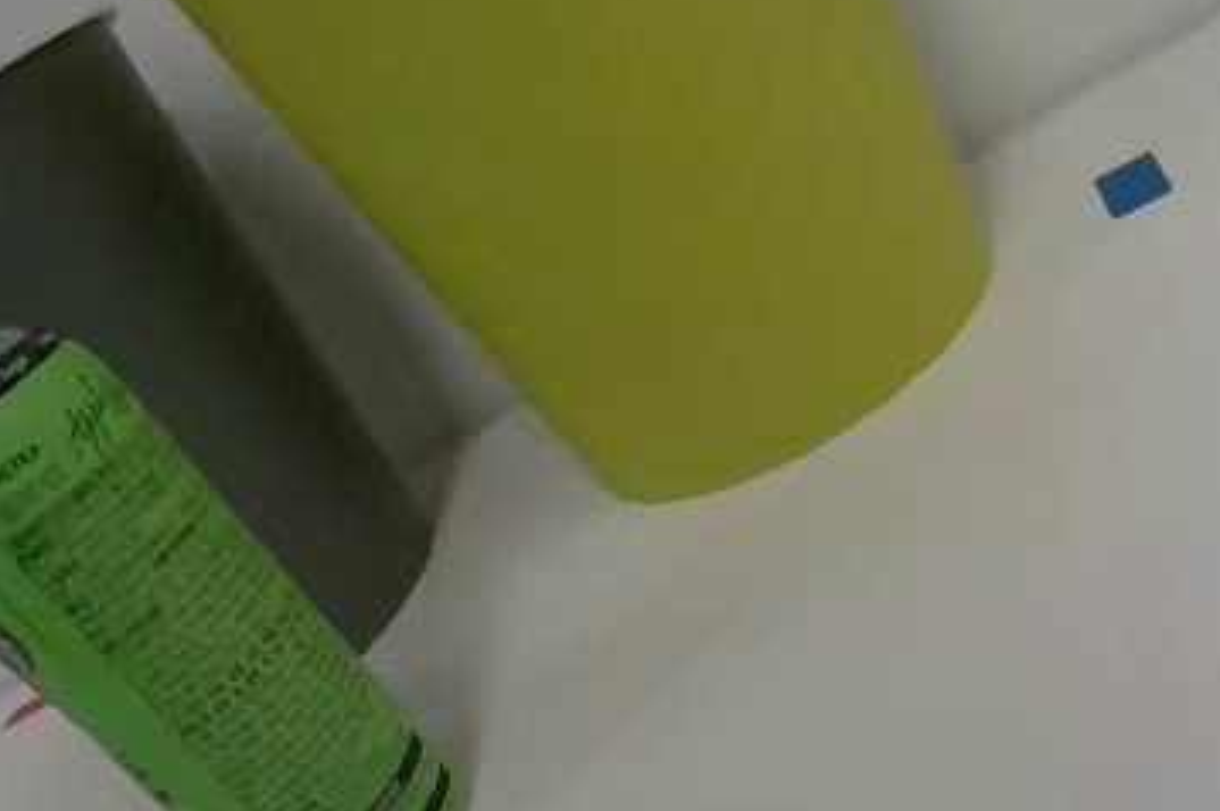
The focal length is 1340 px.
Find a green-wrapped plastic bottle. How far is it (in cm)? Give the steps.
Location: (165, 628)
Opposite edges: (11, 669), (212, 490)
Apparent size = √((212 − 11)² + (669 − 490)²) = 269 px
Actual size ≈ 6.4 cm
Distance from the camera = focal length × actual size ÷ apparent size = 1340 × 6.4 ÷ 269 = 31.9 cm
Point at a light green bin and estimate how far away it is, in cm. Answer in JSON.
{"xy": [587, 15], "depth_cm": 34.7}
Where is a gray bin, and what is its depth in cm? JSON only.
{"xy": [131, 325], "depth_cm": 43.6}
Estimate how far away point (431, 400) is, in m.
0.63
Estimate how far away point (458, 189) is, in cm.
38.1
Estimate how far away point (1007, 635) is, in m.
0.29
